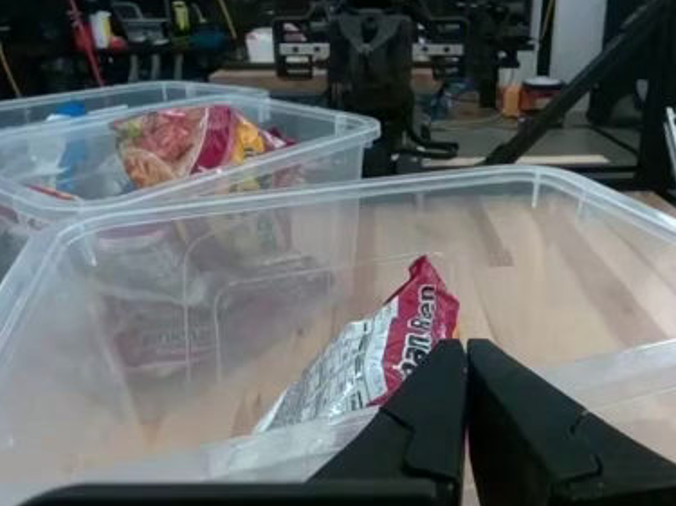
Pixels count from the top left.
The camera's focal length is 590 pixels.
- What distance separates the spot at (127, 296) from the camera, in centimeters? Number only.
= 29.0
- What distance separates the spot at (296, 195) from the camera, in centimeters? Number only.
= 30.4
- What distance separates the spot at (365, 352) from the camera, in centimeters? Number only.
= 21.4
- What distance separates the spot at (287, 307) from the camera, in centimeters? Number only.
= 32.5
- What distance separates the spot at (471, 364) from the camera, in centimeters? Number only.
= 9.1
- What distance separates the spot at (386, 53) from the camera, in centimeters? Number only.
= 55.7
